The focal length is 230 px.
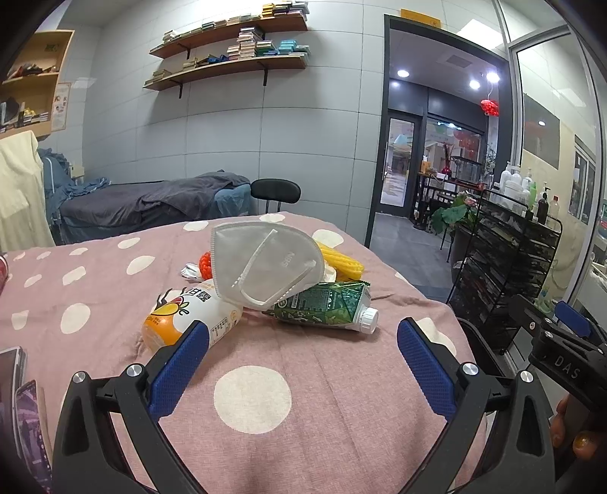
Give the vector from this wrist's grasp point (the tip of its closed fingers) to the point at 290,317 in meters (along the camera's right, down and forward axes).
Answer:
(-0.016, 0.036, 0.128)

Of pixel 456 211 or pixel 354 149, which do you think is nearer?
pixel 354 149

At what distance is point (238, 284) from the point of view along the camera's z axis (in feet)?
0.702

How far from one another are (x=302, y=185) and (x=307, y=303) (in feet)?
4.230

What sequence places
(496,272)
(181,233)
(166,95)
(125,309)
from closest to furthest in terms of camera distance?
(125,309), (181,233), (496,272), (166,95)

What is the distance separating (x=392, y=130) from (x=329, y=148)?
11.205 feet

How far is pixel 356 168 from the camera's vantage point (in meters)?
1.338

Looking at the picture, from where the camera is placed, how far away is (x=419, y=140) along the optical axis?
12.209 ft

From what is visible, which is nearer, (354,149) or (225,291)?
(225,291)

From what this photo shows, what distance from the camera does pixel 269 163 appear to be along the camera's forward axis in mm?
1412

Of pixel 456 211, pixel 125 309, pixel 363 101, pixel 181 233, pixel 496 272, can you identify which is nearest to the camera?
pixel 125 309

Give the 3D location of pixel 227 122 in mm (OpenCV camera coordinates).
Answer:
(-524, -898, 1329)

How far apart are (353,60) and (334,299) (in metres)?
1.504

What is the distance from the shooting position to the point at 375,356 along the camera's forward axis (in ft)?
0.688

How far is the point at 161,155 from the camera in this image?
4.877 ft

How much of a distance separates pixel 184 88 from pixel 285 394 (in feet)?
6.395

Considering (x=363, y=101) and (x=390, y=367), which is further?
(x=363, y=101)

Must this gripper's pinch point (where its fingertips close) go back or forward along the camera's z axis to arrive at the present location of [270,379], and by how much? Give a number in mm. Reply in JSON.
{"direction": "forward", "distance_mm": 55}

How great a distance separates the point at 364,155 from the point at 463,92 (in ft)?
12.988

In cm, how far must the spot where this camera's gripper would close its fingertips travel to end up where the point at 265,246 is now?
10.4

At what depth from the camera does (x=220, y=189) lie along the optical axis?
1015 mm

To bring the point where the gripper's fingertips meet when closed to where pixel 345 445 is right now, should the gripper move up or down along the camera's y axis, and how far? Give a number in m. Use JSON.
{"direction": "down", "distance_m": 0.104}

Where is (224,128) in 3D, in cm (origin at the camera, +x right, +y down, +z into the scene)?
(-54.4, -86.4, 134.7)

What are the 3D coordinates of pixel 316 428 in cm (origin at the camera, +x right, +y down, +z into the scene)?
(0.9, 13.1, 14.2)

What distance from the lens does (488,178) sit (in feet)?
10.825

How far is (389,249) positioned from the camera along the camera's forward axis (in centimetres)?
278.1

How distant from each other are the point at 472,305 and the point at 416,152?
148.23 inches
